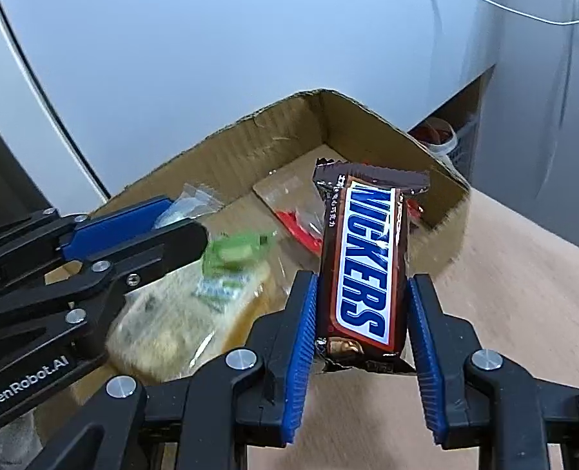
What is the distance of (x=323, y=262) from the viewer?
0.389 ft

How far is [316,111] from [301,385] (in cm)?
26.9

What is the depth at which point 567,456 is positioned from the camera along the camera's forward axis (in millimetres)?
59

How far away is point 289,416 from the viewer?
0.073m

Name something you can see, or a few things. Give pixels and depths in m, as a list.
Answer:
- cardboard box (290, 137): 0.324 m

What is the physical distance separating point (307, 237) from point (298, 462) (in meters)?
0.140

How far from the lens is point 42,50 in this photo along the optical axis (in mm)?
206

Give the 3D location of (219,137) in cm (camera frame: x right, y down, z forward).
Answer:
(-5.5, -7.3, 29.4)

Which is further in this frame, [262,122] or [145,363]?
[262,122]

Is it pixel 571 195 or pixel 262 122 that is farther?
pixel 571 195

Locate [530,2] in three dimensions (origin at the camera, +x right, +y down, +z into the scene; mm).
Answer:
(363, -354, 451)

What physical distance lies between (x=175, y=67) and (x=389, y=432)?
289 mm

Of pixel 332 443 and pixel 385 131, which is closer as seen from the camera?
pixel 332 443

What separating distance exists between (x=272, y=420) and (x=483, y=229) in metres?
0.240

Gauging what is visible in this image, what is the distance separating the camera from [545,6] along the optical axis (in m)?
0.435

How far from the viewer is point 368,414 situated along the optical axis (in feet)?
0.690

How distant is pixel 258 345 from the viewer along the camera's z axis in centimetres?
9.1

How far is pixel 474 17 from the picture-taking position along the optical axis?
0.469 m
